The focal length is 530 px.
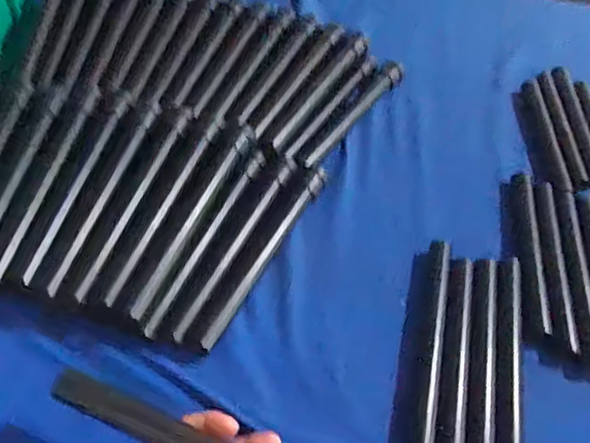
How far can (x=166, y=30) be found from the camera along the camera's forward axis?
2.283ft

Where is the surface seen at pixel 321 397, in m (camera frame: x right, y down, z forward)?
(0.023, 0.156, 0.469)

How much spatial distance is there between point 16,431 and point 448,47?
720mm

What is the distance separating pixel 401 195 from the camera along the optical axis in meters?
0.62

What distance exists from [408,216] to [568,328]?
0.20 meters

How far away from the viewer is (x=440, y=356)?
0.49 metres

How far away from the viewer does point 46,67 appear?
619mm

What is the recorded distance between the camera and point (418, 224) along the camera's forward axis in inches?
23.39

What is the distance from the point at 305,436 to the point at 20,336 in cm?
25.6

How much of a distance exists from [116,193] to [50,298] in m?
0.12

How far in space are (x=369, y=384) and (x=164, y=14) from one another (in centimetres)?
54.4

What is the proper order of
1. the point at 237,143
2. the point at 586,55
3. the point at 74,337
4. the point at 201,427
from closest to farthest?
the point at 201,427 < the point at 74,337 < the point at 237,143 < the point at 586,55

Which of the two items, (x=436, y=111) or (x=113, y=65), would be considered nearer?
(x=113, y=65)

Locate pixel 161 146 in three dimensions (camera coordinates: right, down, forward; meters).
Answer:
(-0.143, -0.081, 0.565)

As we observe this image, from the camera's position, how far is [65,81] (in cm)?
61.1

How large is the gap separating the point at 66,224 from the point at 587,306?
52.1 centimetres

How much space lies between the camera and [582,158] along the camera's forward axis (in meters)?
0.66

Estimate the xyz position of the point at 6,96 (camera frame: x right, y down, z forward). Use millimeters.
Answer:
(-313, -136, 574)

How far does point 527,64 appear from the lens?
0.78 meters

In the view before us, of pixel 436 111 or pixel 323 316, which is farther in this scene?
pixel 436 111

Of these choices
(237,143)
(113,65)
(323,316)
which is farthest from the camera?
(113,65)

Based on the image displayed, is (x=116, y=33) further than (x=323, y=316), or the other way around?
(x=116, y=33)

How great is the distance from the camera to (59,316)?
457mm
